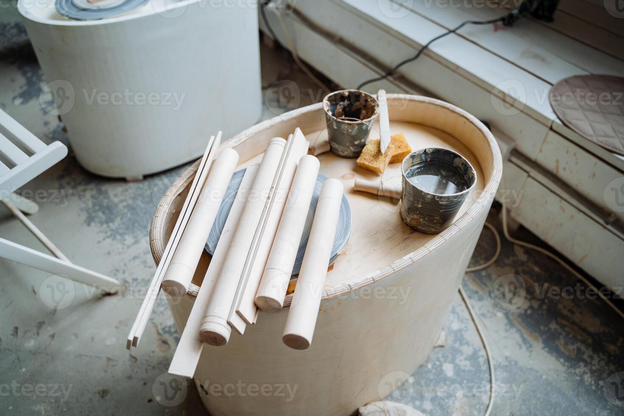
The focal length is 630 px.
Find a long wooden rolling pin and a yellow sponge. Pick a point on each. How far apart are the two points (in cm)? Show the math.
Long wooden rolling pin: pixel (240, 249), depth ≈ 94.0 cm
Yellow sponge: pixel (375, 156), depth ≈ 118.7 cm
Offset in the image plane ≈ 27.7 cm
Depth offset = 118.7 - 94.0 = 24.7 cm
Distance = √(offset in the image plane² + depth offset²) = √(27.7² + 24.7²) = 37.1 cm
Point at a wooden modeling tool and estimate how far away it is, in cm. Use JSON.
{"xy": [172, 242], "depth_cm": 95.4}
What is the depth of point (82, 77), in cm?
155.8
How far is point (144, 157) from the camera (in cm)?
177.0
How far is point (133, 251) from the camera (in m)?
1.64
